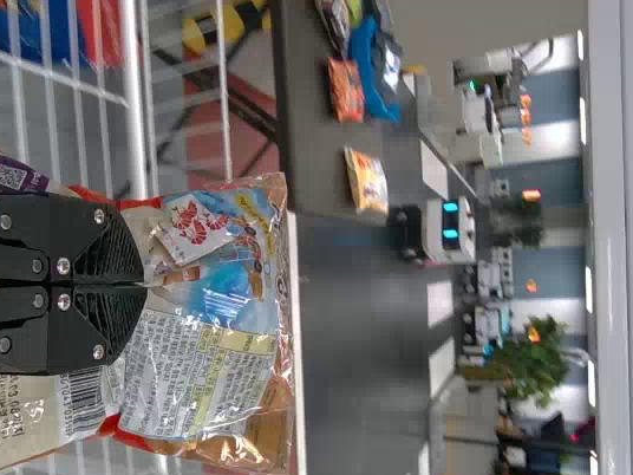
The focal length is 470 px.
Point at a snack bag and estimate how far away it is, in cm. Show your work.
Position in the image: (344, 71)
Endpoints: (344, 61), (349, 120)
Apparent size = sqrt((349 - 344)**2 + (120 - 61)**2) = 59 px
Physical size ~ 15.8 cm
Distance = focal length * physical size / apparent size = 470 * 15.8 / 59 = 125.9 cm
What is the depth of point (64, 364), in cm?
13.4
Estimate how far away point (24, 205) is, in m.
0.11
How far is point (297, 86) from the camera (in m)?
1.11
